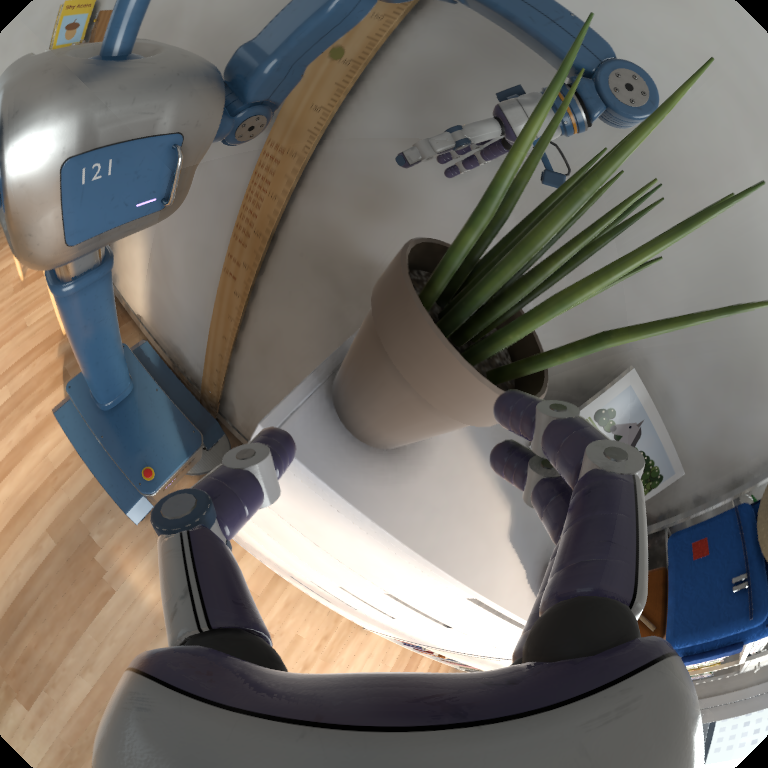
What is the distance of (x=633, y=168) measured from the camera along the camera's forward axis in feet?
0.858

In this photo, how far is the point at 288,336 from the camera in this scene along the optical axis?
2.517 ft

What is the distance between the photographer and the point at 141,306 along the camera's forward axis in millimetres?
1118

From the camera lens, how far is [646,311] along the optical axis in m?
0.366

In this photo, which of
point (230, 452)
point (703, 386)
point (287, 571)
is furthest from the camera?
point (287, 571)

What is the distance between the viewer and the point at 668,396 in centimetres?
41.0

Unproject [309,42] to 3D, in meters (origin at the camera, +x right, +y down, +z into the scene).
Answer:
(-0.097, -0.443, 0.223)

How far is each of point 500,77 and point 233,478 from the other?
53.7 cm

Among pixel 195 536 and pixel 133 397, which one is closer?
pixel 195 536

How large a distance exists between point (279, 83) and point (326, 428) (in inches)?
18.89

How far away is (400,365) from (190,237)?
0.871 metres

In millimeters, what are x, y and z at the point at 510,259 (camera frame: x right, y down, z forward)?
(79, -78, 174)

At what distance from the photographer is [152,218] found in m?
0.309

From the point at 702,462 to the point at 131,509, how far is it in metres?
1.627

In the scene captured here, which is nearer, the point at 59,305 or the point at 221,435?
the point at 59,305

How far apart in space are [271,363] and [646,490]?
0.985 meters

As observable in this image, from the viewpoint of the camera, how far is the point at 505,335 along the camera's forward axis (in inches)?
7.62

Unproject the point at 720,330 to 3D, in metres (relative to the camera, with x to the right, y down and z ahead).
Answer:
(0.559, -0.089, 0.298)

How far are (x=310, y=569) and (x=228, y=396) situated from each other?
30.81 inches

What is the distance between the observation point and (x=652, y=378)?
0.413m

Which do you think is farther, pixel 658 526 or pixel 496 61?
pixel 658 526

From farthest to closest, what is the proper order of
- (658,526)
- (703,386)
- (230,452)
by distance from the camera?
1. (658,526)
2. (703,386)
3. (230,452)

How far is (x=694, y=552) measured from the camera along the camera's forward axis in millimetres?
288
